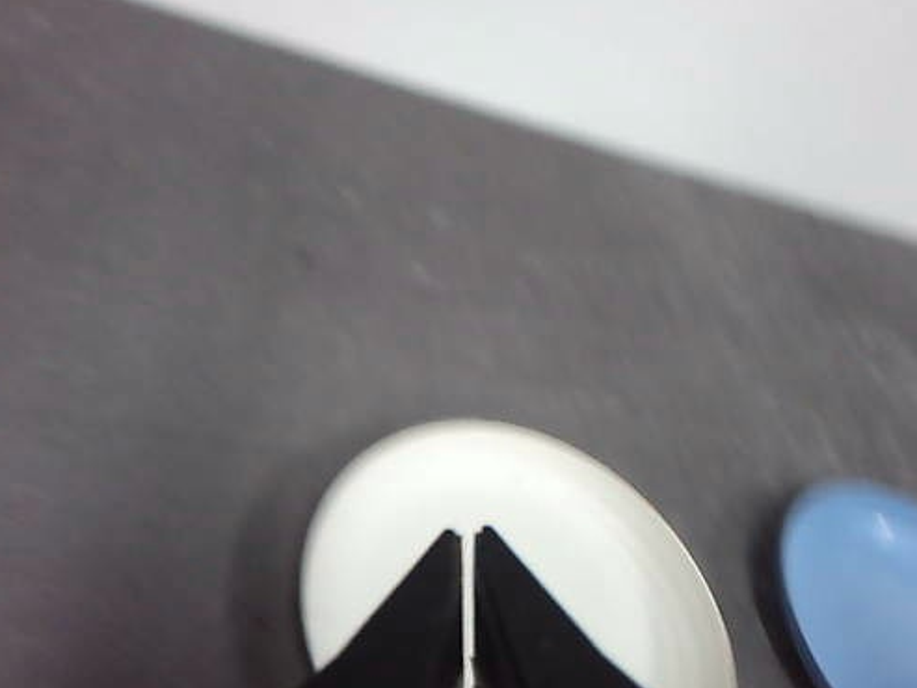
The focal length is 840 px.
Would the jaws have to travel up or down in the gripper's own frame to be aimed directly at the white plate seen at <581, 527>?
You'd move down.

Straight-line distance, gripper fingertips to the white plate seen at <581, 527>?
Distance from the fingertips to the white plate seen at <581, 527>: 332 mm.

